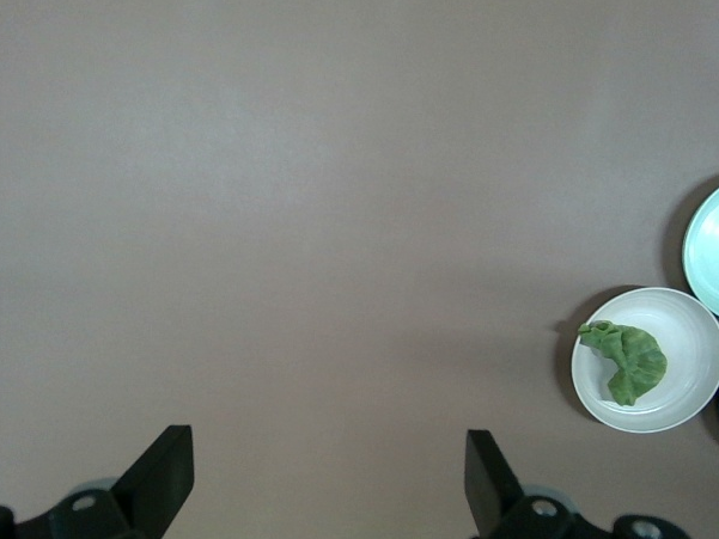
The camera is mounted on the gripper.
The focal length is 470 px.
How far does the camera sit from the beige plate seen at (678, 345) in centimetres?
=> 61.2 cm
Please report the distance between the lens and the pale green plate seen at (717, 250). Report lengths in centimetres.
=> 59.5 cm
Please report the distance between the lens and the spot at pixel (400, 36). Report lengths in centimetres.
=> 58.2 cm
